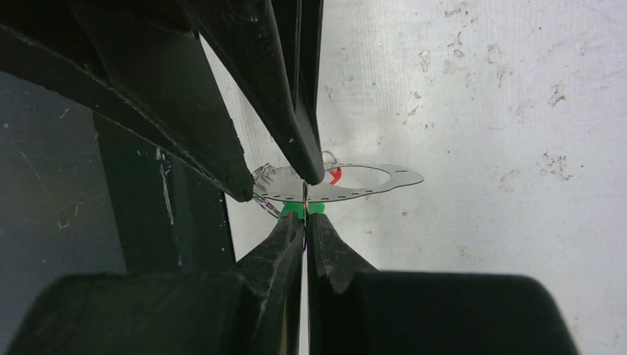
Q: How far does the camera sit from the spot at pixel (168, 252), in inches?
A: Somewhere near 14.8 inches.
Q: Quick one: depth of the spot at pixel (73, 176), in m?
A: Somewhere near 0.371 metres.
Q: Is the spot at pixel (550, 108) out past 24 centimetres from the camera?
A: yes
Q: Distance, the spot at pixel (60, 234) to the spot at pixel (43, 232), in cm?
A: I get 2.2 centimetres.
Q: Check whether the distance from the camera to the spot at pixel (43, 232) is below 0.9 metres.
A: yes
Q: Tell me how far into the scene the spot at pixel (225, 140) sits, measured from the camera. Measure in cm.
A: 12.4 centimetres or so.
